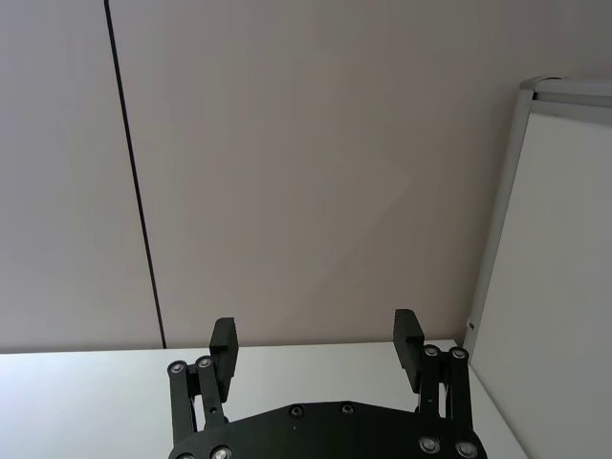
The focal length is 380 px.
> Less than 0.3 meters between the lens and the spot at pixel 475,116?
No.
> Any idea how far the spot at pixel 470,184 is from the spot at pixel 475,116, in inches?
Somewhere around 3.2 inches.
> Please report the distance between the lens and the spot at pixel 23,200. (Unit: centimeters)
Around 44.8 centimeters.
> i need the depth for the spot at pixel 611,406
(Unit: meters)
The spot at pixel 611,406 sits about 0.301 meters away.
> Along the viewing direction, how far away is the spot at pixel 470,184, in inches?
Looks like 18.2 inches.
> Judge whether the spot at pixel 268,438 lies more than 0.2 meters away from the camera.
No.
